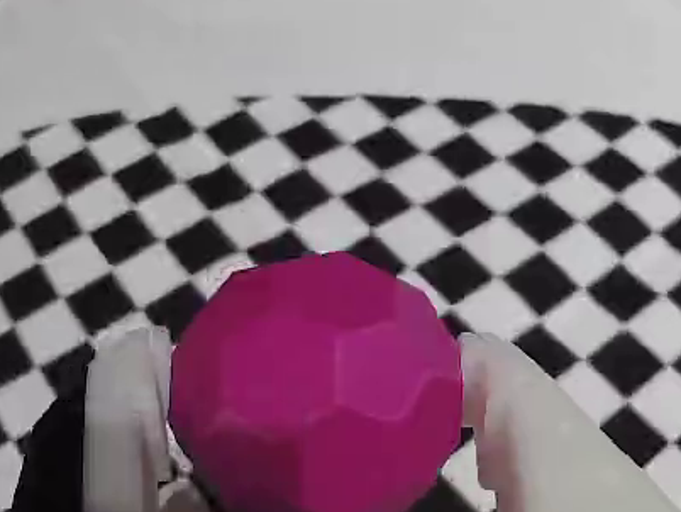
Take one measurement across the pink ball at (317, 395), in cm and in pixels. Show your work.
Physical size: about 3.7 cm
Edges: (170, 395), (461, 395)
Size in the image = 461 - 170 = 291 px
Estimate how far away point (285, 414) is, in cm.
10.2
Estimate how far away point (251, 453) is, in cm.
10.3
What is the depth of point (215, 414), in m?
0.106
